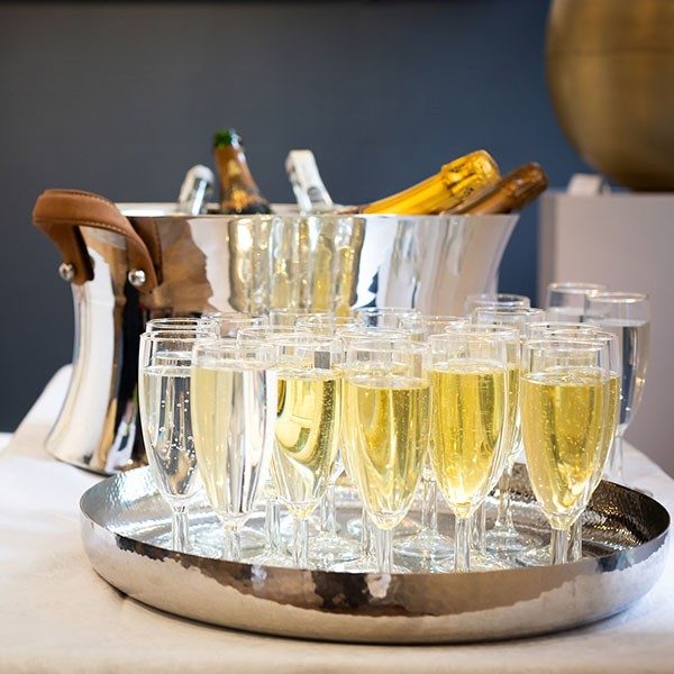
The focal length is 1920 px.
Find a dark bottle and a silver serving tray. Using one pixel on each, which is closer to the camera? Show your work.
Dark bottle: at (507, 192), depth: about 171.0 cm
Silver serving tray: at (381, 598), depth: about 119.9 cm
Comparison: 119.9 < 171.0
Answer: silver serving tray
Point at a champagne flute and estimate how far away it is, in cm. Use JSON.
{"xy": [429, 488], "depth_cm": 143.5}
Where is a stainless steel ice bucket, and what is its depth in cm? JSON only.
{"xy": [233, 285], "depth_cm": 159.1}
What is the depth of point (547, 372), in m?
1.289
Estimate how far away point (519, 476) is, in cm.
150.7
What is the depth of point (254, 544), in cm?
138.0
